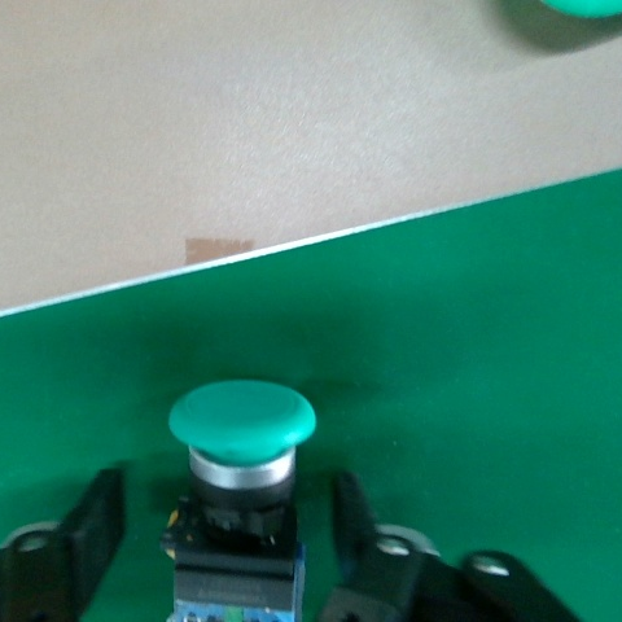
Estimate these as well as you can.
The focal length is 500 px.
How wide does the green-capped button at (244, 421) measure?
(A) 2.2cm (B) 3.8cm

(B)

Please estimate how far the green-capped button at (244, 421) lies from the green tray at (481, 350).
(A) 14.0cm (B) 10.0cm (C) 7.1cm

(C)

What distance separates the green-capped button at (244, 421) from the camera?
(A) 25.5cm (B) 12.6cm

(B)

